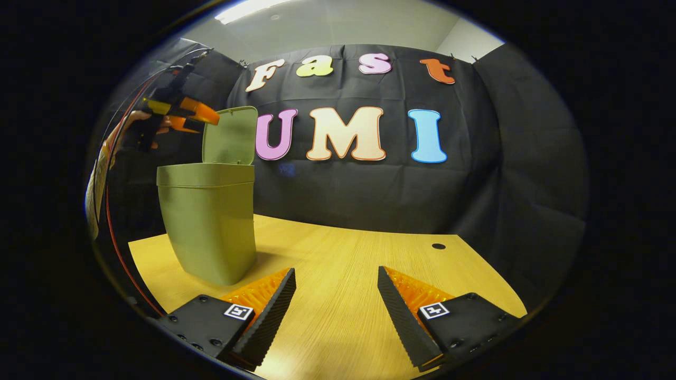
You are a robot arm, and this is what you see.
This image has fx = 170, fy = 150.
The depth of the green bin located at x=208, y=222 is 9 in.
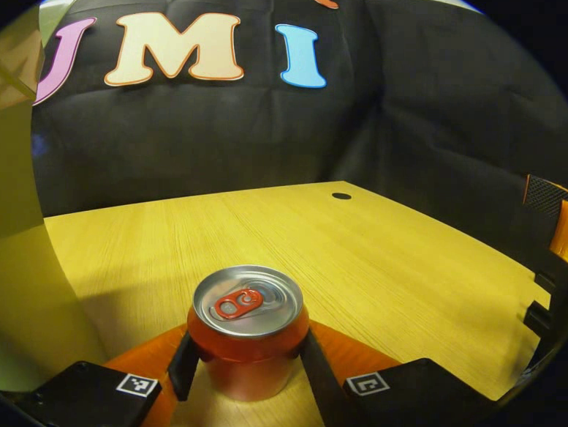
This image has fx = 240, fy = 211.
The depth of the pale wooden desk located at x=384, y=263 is 13 in.
